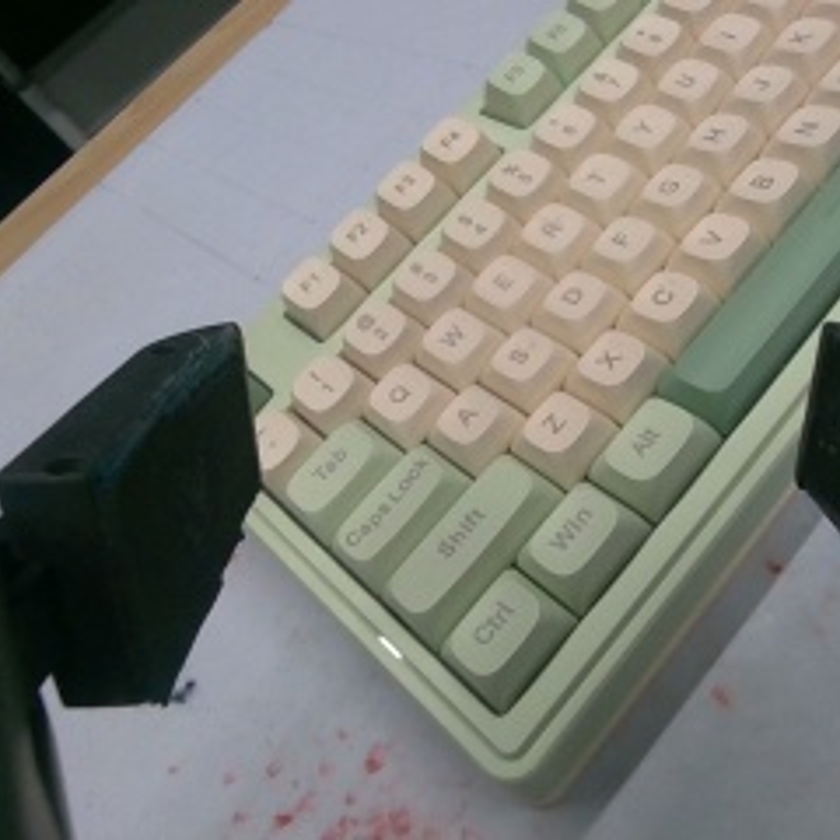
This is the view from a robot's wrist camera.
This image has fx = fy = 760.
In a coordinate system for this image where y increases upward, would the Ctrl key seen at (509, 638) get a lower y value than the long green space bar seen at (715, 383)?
yes
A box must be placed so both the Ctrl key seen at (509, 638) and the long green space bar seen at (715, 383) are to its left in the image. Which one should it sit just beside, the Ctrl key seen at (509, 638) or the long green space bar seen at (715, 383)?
the long green space bar
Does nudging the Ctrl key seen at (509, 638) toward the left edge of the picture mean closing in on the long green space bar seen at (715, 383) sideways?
no
